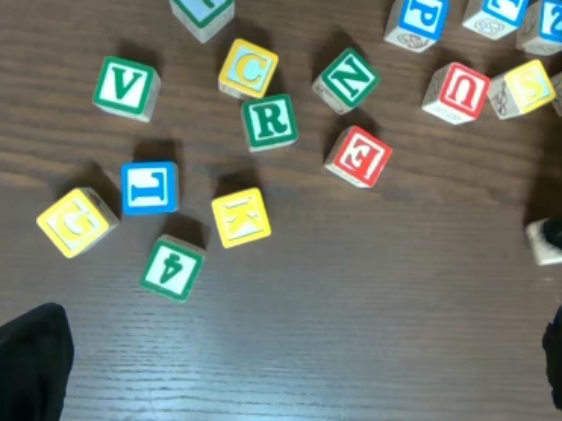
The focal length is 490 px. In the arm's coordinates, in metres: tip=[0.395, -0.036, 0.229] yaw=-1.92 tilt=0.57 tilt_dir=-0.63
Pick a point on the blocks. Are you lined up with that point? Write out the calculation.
Blocks: at (249, 67)
Where the gripper would land: (243, 245)
Offset right in the image ~ 0.002 m
Offset up in the image ~ 0.109 m
Image right, in the arm's axes = (cos(yaw), sin(yaw)) = (cos(-1.92), sin(-1.92)) = (-0.342, -0.940)
Image up, in the arm's axes = (-sin(yaw), cos(yaw)) = (0.940, -0.342)
Move = offset right * image right + offset up * image up = 0.002 * (-0.342, -0.940) + 0.109 * (0.940, -0.342) = (0.102, -0.039) m
New position = tip + move = (0.395, -0.036) + (0.102, -0.039) = (0.497, -0.075) m
Distance to move = sqrt(0.102**2 + (-0.039)**2) = 0.109 m
Lined up (within 0.02 m)? 0.109 >= 0.02, so no
